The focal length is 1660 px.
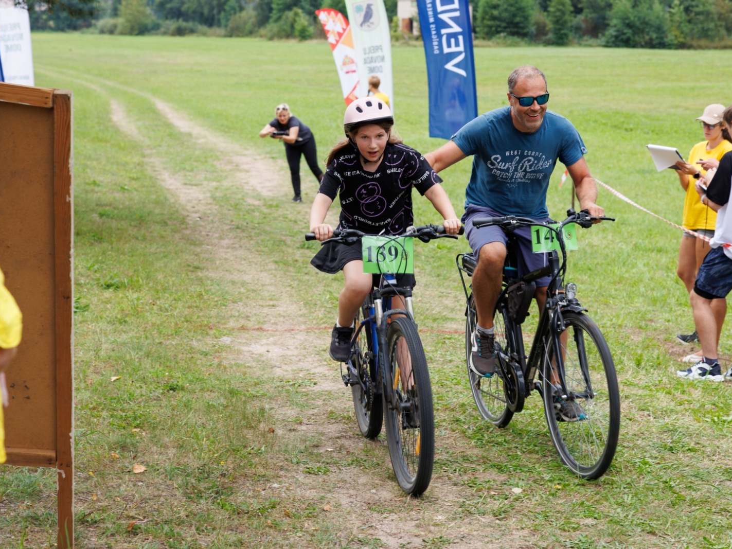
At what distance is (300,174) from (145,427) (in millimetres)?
23971

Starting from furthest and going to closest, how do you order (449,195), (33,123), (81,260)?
(449,195), (81,260), (33,123)

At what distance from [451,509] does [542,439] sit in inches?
78.7

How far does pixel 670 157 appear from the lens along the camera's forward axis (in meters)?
12.7

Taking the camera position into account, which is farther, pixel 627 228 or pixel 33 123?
pixel 627 228

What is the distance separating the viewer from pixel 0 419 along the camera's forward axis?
5.08 metres

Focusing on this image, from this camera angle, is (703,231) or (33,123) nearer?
(33,123)

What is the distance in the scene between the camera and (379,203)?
9679mm

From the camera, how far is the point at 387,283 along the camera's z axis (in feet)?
30.2

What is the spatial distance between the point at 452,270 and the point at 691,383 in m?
8.37

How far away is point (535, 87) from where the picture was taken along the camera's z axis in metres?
9.44

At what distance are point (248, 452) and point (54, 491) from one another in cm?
150

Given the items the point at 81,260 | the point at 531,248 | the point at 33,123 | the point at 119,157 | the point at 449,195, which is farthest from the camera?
the point at 119,157

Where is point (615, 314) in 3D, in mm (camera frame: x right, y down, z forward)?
(2505, 403, 16601)

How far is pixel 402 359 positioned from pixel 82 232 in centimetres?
1525

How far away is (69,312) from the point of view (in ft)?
22.8

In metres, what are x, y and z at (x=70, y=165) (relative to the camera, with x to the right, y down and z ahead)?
(-1.22, -0.45, 6.86)

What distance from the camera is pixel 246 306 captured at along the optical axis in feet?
55.5

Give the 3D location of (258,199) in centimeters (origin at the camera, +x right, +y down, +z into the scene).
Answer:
(-200, -140, 3088)

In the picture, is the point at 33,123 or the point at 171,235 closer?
the point at 33,123

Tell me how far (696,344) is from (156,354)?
16.1 ft

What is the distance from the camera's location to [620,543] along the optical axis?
7688 mm

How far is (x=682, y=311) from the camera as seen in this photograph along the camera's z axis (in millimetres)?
16968
